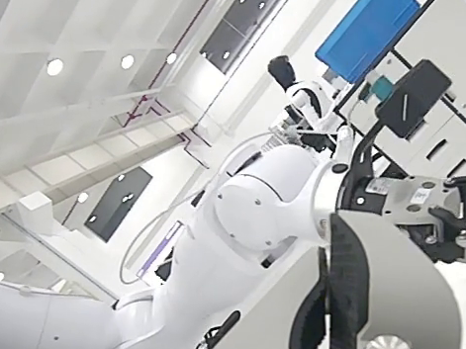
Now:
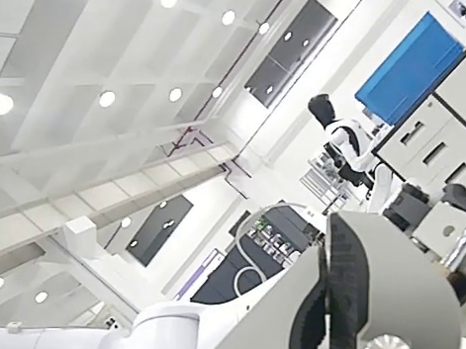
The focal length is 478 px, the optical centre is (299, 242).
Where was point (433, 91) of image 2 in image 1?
[392, 48]
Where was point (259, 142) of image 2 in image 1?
[218, 110]
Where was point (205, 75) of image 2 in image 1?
[158, 40]
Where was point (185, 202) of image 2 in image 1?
[144, 174]
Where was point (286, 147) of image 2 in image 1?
[246, 114]
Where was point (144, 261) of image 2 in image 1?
[105, 236]
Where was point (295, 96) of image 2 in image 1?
[253, 61]
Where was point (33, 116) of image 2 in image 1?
out of view
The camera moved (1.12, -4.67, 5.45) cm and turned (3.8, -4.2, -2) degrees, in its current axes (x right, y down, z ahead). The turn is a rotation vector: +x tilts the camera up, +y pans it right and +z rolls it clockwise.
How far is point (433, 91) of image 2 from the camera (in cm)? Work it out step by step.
In image 1: (392, 48)
Lens distortion: small
Without the rotation = (392, 48) rotated by (-3.8, 4.2, 2) degrees = (432, 85)
Parallax in y = 85 - 91 = -6 px, too small to triangulate
Estimated depth ≈ 193.9 cm
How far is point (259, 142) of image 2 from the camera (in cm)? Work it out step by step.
In image 1: (218, 110)
Lens distortion: small
Without the rotation = (218, 110) rotated by (-3.8, 4.2, 2) degrees = (259, 143)
Parallax in y = 143 - 142 = 1 px, too small to triangulate
Estimated depth ≈ 576.5 cm
